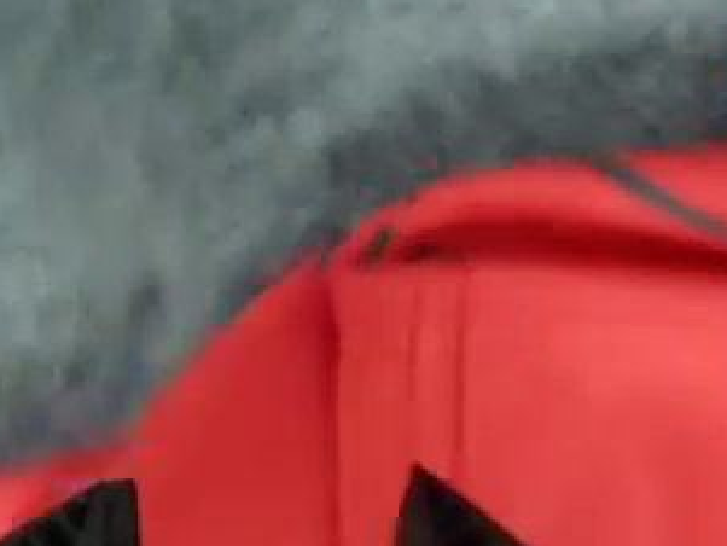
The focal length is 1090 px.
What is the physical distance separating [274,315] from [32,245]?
0.157 feet

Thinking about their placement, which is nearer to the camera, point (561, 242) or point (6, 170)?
point (561, 242)

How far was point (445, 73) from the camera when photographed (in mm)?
176

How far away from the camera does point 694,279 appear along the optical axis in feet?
0.477

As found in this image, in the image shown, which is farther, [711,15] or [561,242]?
[711,15]

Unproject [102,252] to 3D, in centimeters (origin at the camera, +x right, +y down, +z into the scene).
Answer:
(-4.3, -0.4, 17.7)

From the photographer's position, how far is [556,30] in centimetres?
17.6

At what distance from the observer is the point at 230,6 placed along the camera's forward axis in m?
0.172

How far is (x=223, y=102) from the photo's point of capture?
0.571 ft

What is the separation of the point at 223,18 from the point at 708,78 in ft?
0.246

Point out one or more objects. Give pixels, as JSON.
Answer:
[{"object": "red shirt", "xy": [641, 472]}]

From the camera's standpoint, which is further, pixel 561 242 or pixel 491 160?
pixel 491 160

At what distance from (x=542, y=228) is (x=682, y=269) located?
1.8 centimetres

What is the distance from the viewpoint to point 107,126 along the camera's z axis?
0.570 ft

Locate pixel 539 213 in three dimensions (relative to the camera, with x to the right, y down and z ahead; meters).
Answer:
(0.023, -0.008, 0.147)

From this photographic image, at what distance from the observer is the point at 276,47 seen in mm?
173

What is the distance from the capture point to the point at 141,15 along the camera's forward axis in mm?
171
